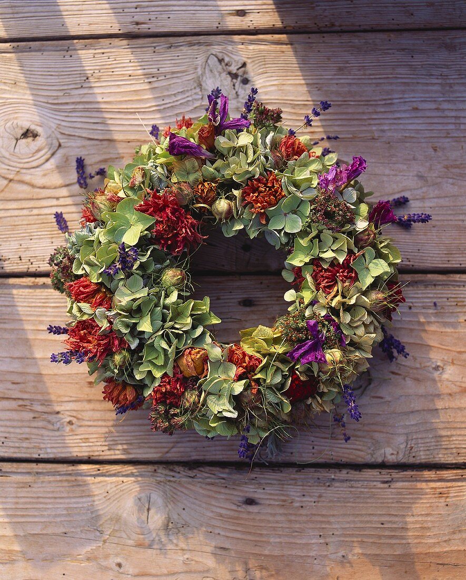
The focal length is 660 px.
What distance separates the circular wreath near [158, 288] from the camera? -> 569 mm
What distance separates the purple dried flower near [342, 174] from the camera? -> 571 mm
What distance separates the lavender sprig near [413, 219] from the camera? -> 622 mm
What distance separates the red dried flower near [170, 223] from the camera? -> 556 mm
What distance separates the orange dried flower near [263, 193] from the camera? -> 564 mm
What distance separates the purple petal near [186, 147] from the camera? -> 560 mm
